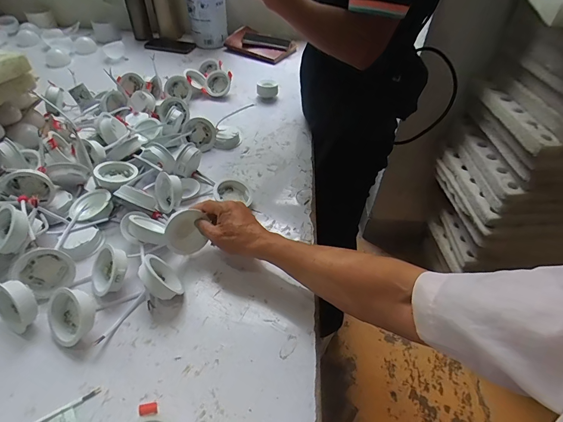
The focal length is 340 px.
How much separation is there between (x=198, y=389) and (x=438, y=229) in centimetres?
106.9

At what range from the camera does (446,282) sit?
1.133 ft

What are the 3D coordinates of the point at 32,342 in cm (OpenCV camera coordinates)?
(-32.7, 17.3, 44.0)

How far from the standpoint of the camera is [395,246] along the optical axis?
1451 mm

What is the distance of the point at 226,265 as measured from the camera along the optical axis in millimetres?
529

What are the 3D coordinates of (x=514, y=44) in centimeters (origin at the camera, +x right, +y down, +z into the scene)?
(59.0, -42.0, 84.7)

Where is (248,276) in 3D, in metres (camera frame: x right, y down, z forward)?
(-0.051, 0.101, 0.520)

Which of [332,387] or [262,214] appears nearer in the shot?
[262,214]

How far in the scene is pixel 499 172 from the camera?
2.947ft

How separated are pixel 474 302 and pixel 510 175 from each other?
2.369 ft

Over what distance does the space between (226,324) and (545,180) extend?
830mm

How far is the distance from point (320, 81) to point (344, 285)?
19.09 inches

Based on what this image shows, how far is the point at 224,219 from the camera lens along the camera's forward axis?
0.48 m

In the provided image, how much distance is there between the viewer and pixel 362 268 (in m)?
0.40

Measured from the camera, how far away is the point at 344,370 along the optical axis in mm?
1144

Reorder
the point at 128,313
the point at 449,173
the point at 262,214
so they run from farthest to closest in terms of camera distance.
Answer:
the point at 449,173, the point at 262,214, the point at 128,313

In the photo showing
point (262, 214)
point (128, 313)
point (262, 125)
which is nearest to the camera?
point (128, 313)

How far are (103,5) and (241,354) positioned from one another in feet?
4.47

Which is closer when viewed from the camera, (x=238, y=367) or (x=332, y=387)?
(x=238, y=367)

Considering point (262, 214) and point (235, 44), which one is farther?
point (235, 44)

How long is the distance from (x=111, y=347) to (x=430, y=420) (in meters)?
1.04

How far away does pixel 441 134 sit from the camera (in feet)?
3.46

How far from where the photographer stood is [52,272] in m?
0.49
